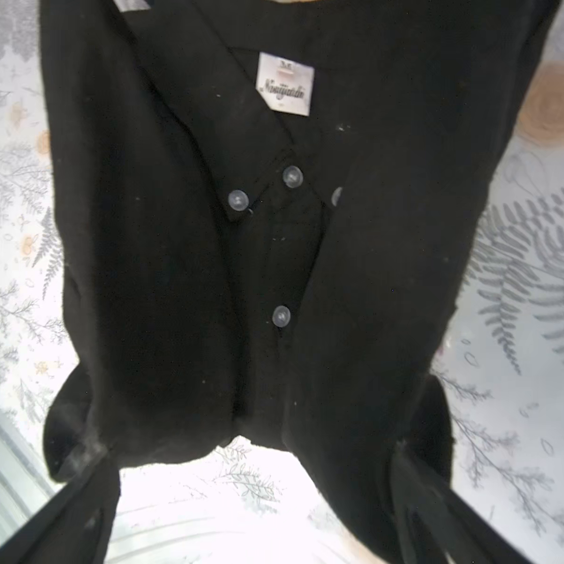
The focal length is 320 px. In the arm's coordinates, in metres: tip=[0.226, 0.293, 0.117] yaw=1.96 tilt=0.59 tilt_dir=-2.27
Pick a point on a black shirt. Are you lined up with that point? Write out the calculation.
Black shirt: at (262, 285)
Spot straight below the gripper: (294, 392)
Error right in the image ≈ -0.018 m
Error up in the image ≈ 0.054 m
Image right, in the arm's axes = (cos(yaw), sin(yaw)) = (cos(1.96), sin(1.96)) = (-0.379, 0.925)
Image up, in the arm's axes = (-sin(yaw), cos(yaw)) = (-0.925, -0.379)
Move = error right · image right + error up · image up = -0.018 · (-0.379, 0.925) + 0.054 · (-0.925, -0.379) = (-0.043, -0.037) m
Target = tip + move = (0.226, 0.293) + (-0.043, -0.037) = (0.183, 0.256) m
Distance to move = √((-0.043)² + (-0.037)²) = 0.057 m
Lined up (within 0.02 m)? 0.057 ≥ 0.02, so no
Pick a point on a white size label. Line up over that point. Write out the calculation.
White size label: at (284, 83)
Spot straight below the gripper: (294, 392)
Error right in the image ≈ -0.006 m
Error up in the image ≈ 0.165 m
Image right, in the arm's axes = (cos(yaw), sin(yaw)) = (cos(1.96), sin(1.96)) = (-0.379, 0.925)
Image up, in the arm's axes = (-sin(yaw), cos(yaw)) = (-0.925, -0.379)
Move = error right · image right + error up · image up = -0.006 · (-0.379, 0.925) + 0.165 · (-0.925, -0.379) = (-0.150, -0.068) m
Target = tip + move = (0.226, 0.293) + (-0.150, -0.068) = (0.076, 0.225) m
Distance to move = √((-0.150)² + (-0.068)²) = 0.165 m
Already lined up (within 0.02 m)? 0.165 ≥ 0.02, so no
